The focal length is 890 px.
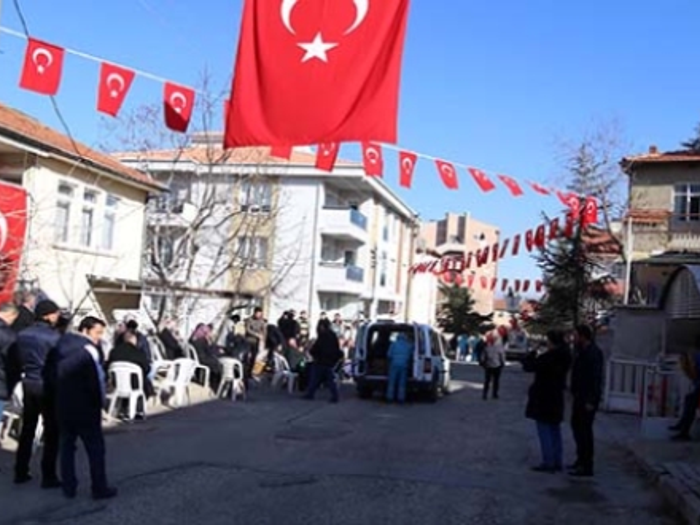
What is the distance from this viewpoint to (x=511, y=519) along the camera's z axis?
7.83m

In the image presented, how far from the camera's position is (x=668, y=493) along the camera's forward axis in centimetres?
910

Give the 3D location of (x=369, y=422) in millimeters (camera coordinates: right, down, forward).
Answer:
(331, 2674, 14939)

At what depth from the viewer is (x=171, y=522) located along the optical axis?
23.9 feet

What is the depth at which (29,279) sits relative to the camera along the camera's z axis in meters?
19.4

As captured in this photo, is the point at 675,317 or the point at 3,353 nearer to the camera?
the point at 3,353

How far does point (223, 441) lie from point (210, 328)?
10667 millimetres

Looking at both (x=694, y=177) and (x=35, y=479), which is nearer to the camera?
(x=35, y=479)

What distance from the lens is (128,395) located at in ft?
45.2

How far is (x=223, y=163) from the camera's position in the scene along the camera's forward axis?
1105 inches

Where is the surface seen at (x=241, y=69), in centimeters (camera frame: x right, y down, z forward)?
(-110, -195, 903)

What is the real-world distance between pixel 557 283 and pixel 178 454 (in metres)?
23.9

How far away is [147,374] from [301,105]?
24.9ft

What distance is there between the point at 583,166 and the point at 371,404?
21.5m

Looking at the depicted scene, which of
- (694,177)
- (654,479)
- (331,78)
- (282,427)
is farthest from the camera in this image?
(694,177)

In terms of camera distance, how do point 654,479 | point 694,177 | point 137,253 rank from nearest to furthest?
point 654,479 < point 137,253 < point 694,177

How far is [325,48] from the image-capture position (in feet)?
27.8

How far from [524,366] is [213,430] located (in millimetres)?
4818

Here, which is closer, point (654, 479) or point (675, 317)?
point (654, 479)

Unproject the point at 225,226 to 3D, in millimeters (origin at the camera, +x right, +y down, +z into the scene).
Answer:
(-5413, -1551, 38668)

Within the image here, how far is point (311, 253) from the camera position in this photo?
47.7m

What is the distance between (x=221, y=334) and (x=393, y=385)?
700cm

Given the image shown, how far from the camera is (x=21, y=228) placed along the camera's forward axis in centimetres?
1891
